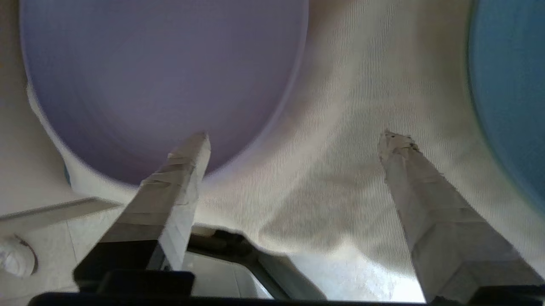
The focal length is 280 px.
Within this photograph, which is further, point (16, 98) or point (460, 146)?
point (16, 98)

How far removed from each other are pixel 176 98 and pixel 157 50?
36 millimetres

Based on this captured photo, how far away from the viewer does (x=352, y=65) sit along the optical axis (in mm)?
140

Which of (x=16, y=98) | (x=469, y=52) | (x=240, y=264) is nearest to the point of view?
(x=469, y=52)

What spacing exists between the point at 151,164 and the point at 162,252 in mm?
129

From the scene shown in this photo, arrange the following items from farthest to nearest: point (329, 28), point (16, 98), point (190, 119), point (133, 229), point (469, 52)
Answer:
point (16, 98) > point (190, 119) > point (329, 28) > point (469, 52) > point (133, 229)

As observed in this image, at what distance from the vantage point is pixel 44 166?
0.781 feet

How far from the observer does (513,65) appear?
107mm

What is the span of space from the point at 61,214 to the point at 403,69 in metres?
0.31

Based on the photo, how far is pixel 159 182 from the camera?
9.1 centimetres

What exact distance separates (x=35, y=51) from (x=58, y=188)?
0.408ft

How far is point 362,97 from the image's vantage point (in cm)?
14.1

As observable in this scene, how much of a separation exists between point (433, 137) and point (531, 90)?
0.125ft

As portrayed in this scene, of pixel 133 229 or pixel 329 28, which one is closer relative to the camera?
pixel 133 229

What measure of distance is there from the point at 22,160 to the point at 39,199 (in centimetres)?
3.7

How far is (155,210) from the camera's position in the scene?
0.08 meters

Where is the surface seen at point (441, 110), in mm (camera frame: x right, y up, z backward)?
(77, 20, -125)

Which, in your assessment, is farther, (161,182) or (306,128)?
(306,128)

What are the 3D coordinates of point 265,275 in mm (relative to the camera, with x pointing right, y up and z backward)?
(-14, -195, -444)

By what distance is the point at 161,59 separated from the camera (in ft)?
0.61

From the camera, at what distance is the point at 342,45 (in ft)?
0.46

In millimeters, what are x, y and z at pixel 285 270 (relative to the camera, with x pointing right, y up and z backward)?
(22, -217, -512)

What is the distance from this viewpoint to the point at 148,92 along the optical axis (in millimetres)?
190
